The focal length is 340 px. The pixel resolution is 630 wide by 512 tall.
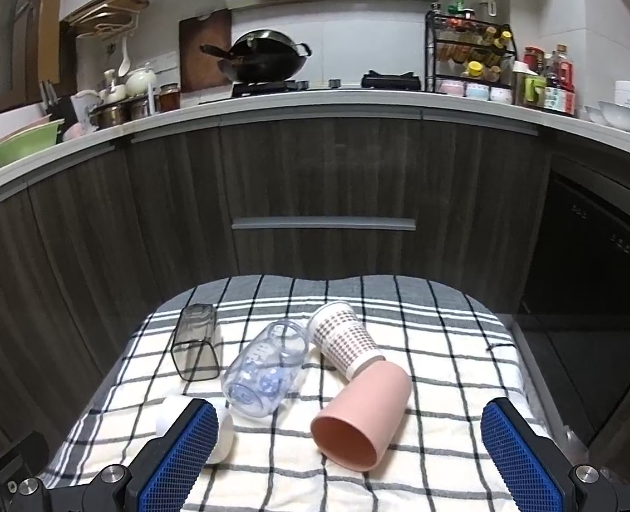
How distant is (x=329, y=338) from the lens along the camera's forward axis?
0.40m

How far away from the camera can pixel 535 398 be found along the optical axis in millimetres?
808

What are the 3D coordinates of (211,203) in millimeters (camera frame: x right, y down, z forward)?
(-343, -178, 1100)

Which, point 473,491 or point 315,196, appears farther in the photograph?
point 315,196

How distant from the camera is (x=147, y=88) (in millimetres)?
1312

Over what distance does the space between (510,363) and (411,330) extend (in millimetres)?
152

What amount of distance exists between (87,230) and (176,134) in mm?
407

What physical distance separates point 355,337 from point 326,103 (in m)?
0.72

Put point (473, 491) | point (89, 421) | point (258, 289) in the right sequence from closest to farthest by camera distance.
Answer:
point (473, 491) < point (89, 421) < point (258, 289)

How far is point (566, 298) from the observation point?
0.73 metres

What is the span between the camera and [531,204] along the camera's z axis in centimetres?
91.5

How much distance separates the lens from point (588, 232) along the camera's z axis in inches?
24.94

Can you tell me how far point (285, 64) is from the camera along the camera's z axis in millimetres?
1092

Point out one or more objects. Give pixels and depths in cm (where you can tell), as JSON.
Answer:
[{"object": "dotted paper cup", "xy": [344, 339], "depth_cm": 39.2}, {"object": "pink cup", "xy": [363, 416], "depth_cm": 27.2}, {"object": "clear bluish cup", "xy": [265, 365]}, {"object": "smoky square cup", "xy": [196, 341]}, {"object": "dishwasher", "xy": [606, 303], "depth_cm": 54.6}, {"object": "white cup", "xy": [227, 438], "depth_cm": 30.3}]

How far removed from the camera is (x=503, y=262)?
1017mm

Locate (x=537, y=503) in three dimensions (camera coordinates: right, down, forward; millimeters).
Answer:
(54, 59, 54)

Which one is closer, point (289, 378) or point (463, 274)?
point (289, 378)

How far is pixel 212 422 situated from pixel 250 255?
108.0 centimetres
